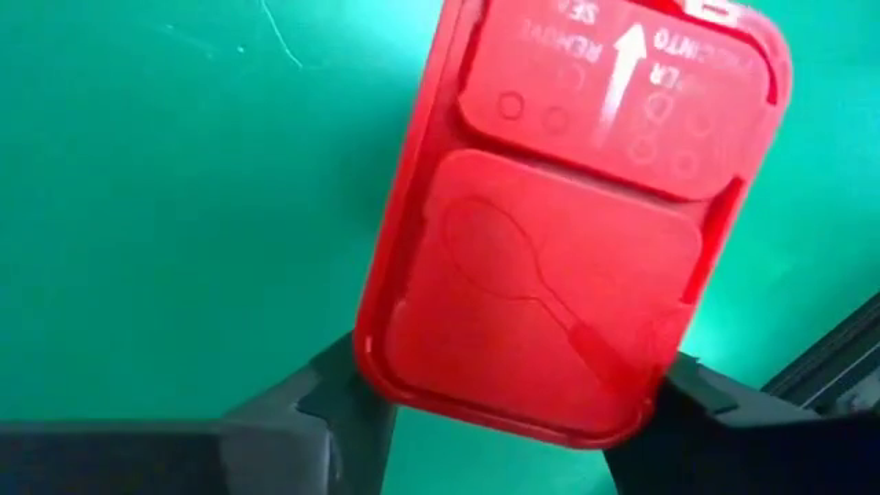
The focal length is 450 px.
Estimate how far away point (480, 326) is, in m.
0.064
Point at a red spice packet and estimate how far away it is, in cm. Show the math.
Position in the image: (564, 219)
Opposite edges: (401, 157), (721, 246)
Span in the image = sqrt((721 - 401)**2 + (246 - 157)**2) = 332 px
Real span ~ 4.7 cm
Distance = focal length * real span / span in the image = 450 * 4.7 / 332 = 6.4 cm
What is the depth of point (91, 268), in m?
0.127
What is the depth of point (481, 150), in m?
0.061
